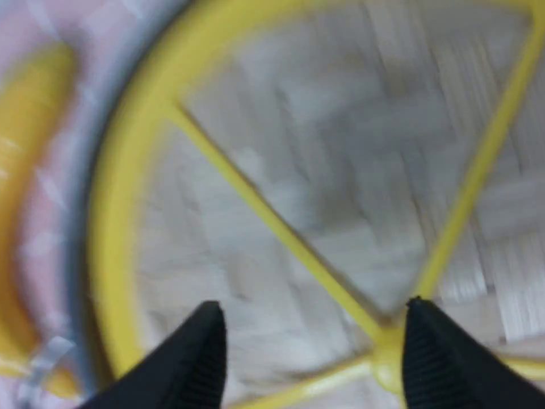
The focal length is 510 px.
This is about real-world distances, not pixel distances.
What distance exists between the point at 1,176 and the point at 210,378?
8.48 inches

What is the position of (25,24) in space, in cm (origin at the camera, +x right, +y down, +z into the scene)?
(-12.8, -9.4, 27.8)

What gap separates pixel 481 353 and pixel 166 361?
5.4cm

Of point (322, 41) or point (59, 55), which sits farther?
point (59, 55)

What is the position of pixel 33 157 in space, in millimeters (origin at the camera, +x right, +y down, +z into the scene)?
(-123, -24, 274)

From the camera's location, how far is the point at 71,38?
273mm

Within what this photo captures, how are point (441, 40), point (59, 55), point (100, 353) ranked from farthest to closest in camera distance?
1. point (59, 55)
2. point (100, 353)
3. point (441, 40)

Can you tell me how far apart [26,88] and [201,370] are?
0.708 feet

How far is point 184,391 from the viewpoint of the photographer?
0.281 ft

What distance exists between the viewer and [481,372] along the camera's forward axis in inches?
3.23

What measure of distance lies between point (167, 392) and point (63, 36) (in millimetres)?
244

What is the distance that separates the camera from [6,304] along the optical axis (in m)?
0.290

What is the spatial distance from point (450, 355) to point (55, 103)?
237mm

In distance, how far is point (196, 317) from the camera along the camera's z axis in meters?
0.105

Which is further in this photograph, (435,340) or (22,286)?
(22,286)

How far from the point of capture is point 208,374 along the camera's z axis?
0.102 meters

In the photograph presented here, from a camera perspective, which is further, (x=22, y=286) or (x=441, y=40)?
(x=22, y=286)

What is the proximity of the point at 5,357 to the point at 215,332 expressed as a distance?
232 mm

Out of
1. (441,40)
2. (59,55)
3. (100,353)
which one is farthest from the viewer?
(59,55)

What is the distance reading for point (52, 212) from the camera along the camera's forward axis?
0.947ft

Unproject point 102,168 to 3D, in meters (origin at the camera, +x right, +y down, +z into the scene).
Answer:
(-0.065, -0.014, 0.201)

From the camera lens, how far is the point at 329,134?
0.172 m

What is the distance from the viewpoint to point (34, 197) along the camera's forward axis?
28.5 centimetres
